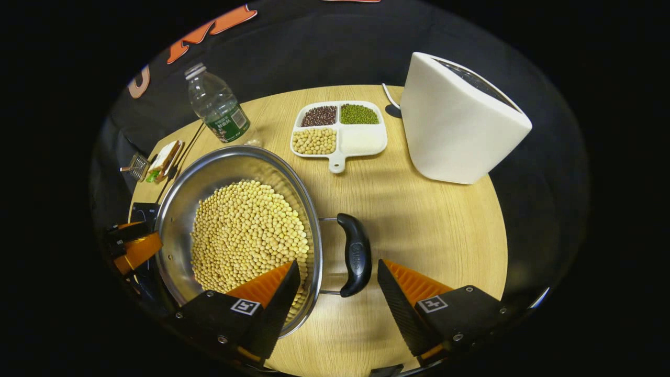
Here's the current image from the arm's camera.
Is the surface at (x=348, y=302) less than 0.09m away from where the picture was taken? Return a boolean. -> False
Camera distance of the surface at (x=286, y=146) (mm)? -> 281mm
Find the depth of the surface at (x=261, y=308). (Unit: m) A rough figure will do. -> 0.06m
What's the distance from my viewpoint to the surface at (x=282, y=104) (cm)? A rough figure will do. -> 36cm
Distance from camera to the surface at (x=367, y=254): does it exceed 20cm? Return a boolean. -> False
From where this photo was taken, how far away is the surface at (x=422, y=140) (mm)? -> 183mm
